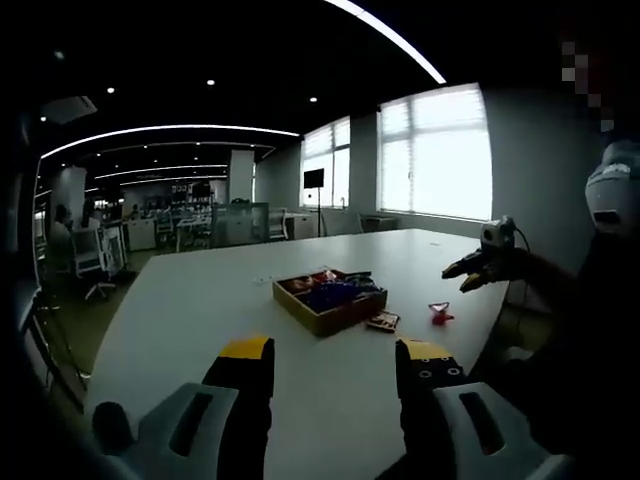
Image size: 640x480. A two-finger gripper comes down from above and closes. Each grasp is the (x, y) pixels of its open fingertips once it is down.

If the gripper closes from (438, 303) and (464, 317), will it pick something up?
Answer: No

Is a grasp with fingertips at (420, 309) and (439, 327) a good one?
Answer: No

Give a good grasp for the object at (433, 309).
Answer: [[424, 314], [455, 313]]

